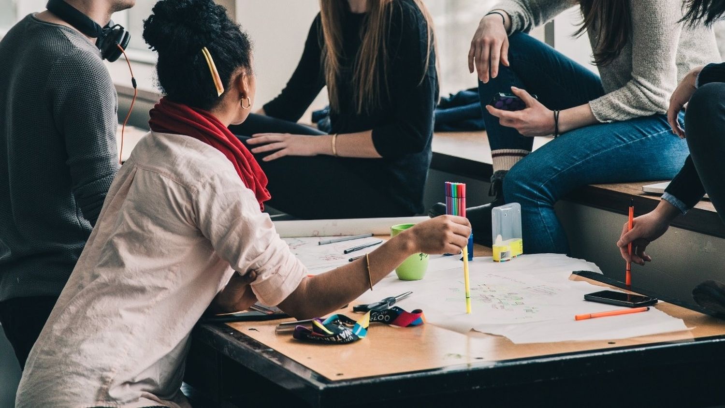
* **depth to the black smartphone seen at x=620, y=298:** 234 cm.
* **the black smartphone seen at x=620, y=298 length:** 14 cm.
